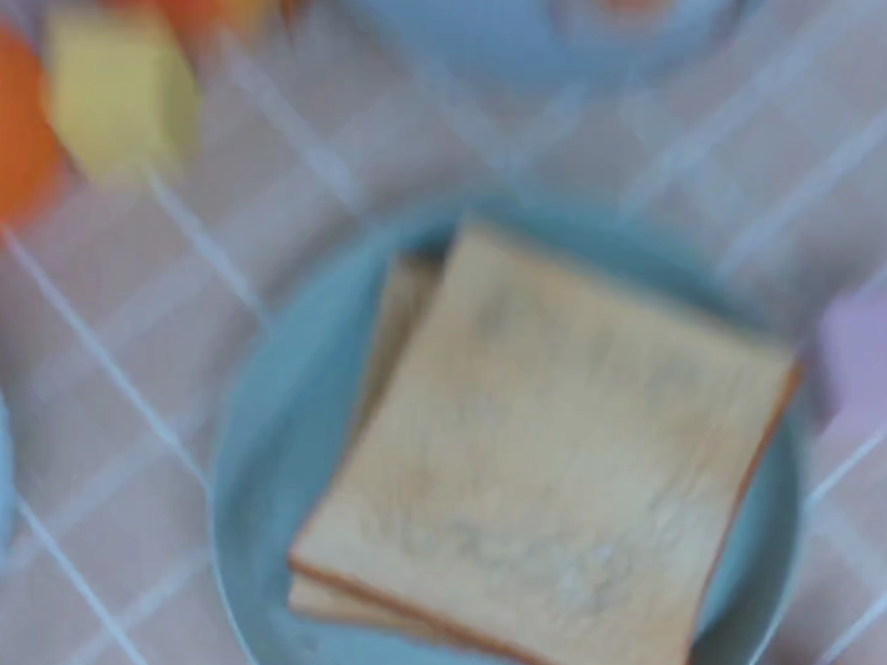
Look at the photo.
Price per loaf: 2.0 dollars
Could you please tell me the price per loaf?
2.0 dollars
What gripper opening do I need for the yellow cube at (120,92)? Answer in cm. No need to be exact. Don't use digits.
Five centimetres
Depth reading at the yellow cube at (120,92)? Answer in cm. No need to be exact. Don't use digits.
Thirty-five centimetres
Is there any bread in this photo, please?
Yes, there is bread in the photo.
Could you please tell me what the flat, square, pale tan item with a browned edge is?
A slice of bread
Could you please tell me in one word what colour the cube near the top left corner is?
Yellow
